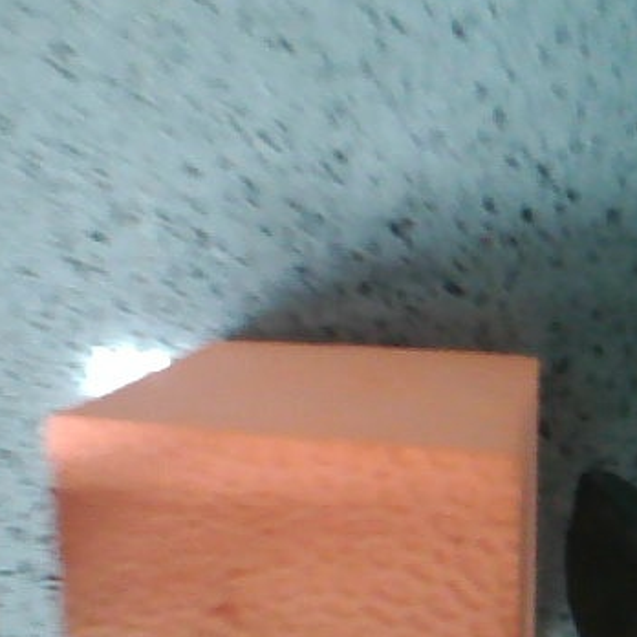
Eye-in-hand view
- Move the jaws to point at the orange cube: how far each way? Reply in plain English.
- Move 0.1 cm right and 1.4 cm up.
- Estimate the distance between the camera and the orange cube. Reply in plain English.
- It's about 10.0 cm away.
